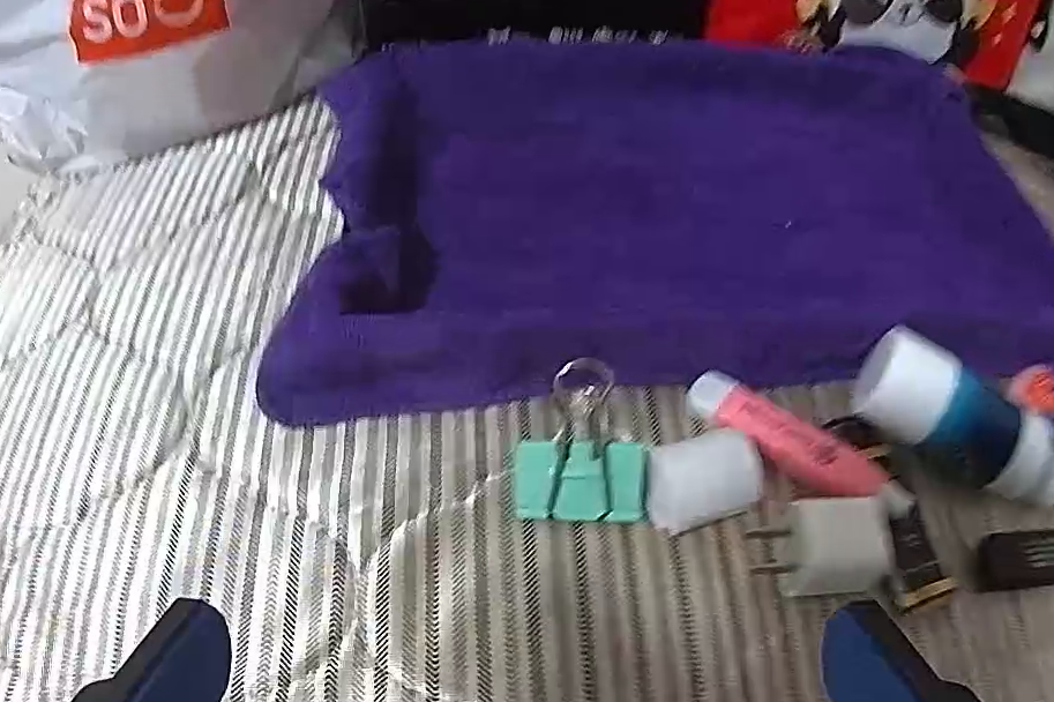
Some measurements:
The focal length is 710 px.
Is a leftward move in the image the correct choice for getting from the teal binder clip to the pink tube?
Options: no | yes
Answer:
no
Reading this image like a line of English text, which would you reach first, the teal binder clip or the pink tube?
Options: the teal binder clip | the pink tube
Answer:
the teal binder clip
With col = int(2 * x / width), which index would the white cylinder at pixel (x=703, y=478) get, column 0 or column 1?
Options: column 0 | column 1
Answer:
column 1
